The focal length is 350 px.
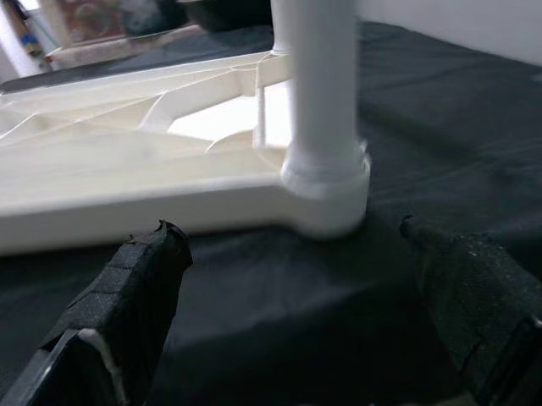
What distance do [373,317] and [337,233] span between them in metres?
0.046

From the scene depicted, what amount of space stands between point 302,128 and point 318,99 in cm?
1.6

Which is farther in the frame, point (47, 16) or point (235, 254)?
point (47, 16)

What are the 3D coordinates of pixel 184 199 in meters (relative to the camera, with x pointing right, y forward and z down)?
(-0.049, 0.185, -0.002)

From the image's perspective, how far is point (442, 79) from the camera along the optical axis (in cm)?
34.3

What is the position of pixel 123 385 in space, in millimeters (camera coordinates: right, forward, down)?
(-29, 66, 35)

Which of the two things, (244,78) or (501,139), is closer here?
(501,139)

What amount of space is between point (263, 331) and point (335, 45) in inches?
4.81

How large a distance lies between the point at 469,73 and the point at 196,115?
28.1cm

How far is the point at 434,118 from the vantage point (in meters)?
0.271

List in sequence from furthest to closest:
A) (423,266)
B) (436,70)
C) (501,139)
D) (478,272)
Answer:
(436,70), (501,139), (423,266), (478,272)

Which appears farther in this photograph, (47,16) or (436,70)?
(47,16)

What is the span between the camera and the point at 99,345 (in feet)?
0.197

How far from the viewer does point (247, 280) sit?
6.52 inches

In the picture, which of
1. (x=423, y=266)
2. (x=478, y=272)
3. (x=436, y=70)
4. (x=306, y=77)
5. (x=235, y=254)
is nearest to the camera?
(x=478, y=272)

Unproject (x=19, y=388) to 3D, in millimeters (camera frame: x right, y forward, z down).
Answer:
(-40, 53, 29)

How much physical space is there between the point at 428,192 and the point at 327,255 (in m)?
0.076

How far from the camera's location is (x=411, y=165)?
22.2 centimetres

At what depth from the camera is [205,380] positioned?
0.143 m

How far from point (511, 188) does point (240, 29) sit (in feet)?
2.521

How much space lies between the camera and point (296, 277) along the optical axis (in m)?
0.163

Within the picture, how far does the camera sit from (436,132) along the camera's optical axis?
0.829 feet

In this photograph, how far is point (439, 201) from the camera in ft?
0.623
